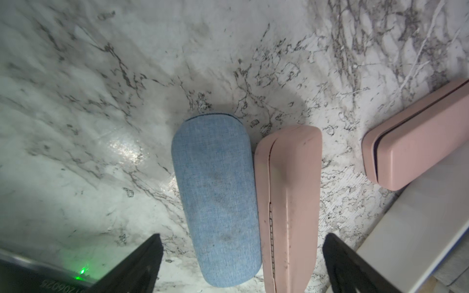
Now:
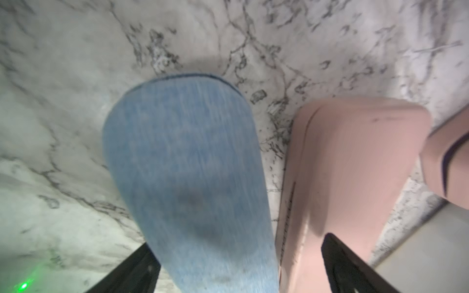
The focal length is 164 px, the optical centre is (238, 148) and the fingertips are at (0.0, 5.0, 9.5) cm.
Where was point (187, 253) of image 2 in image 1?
[206, 213]
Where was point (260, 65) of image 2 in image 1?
[254, 106]
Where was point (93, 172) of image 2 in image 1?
[157, 172]
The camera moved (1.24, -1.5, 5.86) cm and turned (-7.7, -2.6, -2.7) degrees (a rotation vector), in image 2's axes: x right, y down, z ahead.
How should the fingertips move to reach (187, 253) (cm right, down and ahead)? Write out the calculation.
Match in image 1: (206, 213)
Lens distortion: small
Corrected for the turn = (206, 213) rotated by (7.7, 2.6, 2.7) degrees = (212, 187)
Shift in y = 187 - 253 = -66 px
Pixels from centre = 187 - 148 = 39 px
Depth = (focal length * move down - pixels from centre * move ahead) / shift = (164 * (-1.5) - 39 * 5.86) / (-66) = (-246 - 228.54) / (-66) = -474.54 / (-66) = 7.2 cm
Right of the camera ~ -2.3 cm
Down from the camera ~ 4.3 cm
From the fingertips = (right, down, depth) - fingertips = (-2.3, 4.3, 7.2) - (0.0, 5.0, 9.5) = (-2.3, -0.7, -2.3) cm
Between the fingers? maybe
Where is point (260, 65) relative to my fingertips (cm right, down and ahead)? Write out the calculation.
Match in image 1: (254, 106)
Lens distortion: small
Corrected for the turn = (254, 106) rotated by (7.7, 2.6, 2.7) degrees = (265, 82)
Shift in y = 82 - 65 = 17 px
Pixels from centre = 82 - 148 = -66 px
Depth = (focal length * move down - pixels from centre * move ahead) / shift = (164 * (-1.5) - (-66) * 5.86) / 17 = (-246 - (-386.76)) / 17 = 140.76 / 17 = 8.3 cm
Right of the camera ~ 1.1 cm
Down from the camera ~ -4.0 cm
From the fingertips = (right, down, depth) - fingertips = (1.1, -4.0, 8.3) - (0.0, 5.0, 9.5) = (1.1, -9.0, -1.2) cm
Between the fingers? no
